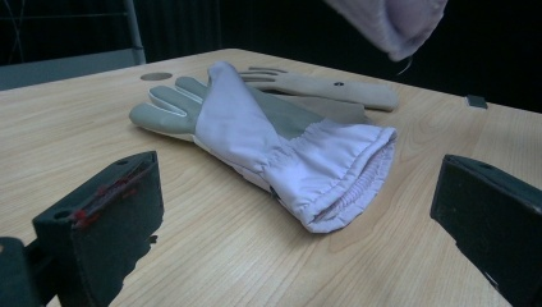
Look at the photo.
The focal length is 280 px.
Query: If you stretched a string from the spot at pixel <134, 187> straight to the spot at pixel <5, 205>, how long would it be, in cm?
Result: ~19.0cm
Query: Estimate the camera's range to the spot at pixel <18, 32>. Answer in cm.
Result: ~104.1cm
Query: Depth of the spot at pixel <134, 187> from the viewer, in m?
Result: ~0.069m
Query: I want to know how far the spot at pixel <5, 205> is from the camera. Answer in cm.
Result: ~18.8cm
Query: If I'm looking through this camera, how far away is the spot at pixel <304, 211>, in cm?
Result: ~16.1cm
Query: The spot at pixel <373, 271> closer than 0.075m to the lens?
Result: no
